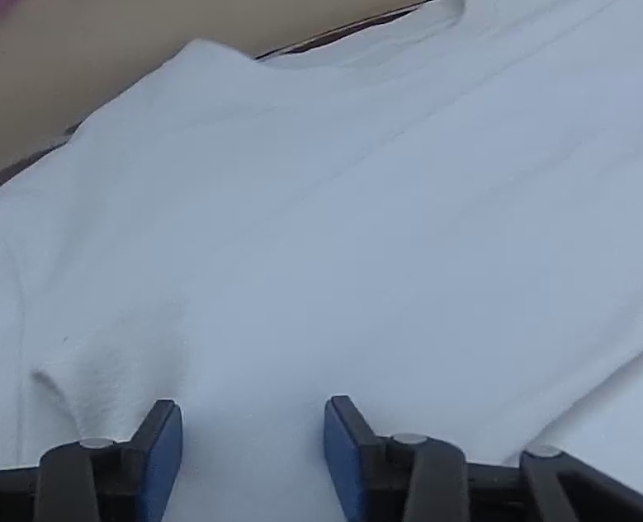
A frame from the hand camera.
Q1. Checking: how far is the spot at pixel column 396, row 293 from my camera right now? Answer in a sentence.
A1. Measured from the camera, the spot at pixel column 396, row 293 is 19.6cm away.

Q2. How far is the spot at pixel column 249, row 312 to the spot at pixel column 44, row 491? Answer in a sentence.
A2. The segment joining the spot at pixel column 249, row 312 and the spot at pixel column 44, row 491 has a length of 11.4cm.

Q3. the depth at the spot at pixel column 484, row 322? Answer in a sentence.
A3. The distance from the camera to the spot at pixel column 484, row 322 is 18.9cm.

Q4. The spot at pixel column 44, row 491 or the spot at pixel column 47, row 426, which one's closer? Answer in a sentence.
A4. Checking the spot at pixel column 47, row 426 against the spot at pixel column 44, row 491, the one with less depth is the spot at pixel column 44, row 491.

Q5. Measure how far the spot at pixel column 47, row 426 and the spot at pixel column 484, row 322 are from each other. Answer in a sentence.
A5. distance from the spot at pixel column 47, row 426 to the spot at pixel column 484, row 322 is roughly 13.8cm

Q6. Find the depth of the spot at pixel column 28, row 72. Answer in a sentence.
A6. Judging by eye, the spot at pixel column 28, row 72 is 28.2cm from the camera.

